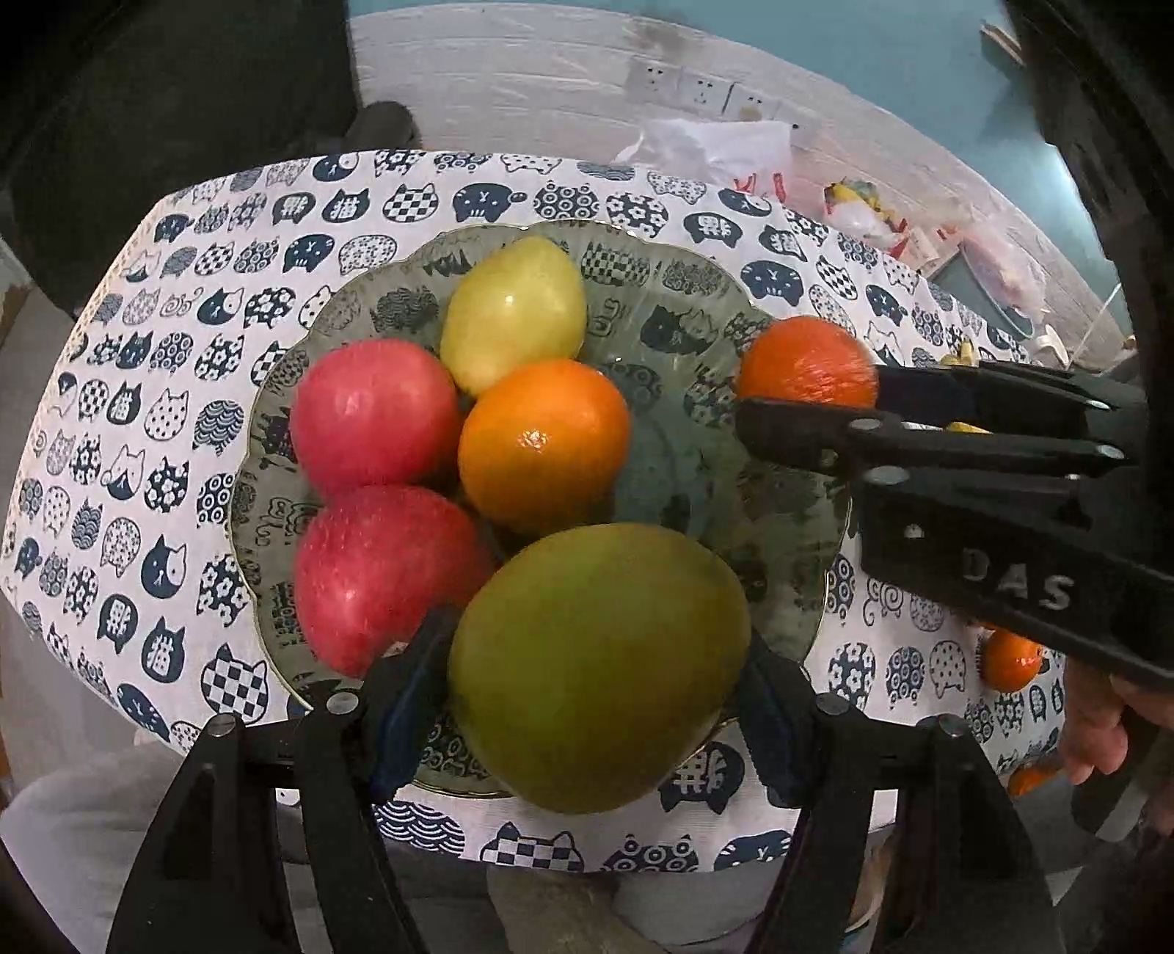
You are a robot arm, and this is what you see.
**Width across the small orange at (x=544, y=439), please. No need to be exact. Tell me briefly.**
About 55 millimeters.

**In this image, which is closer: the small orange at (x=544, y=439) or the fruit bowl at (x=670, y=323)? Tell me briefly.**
The small orange.

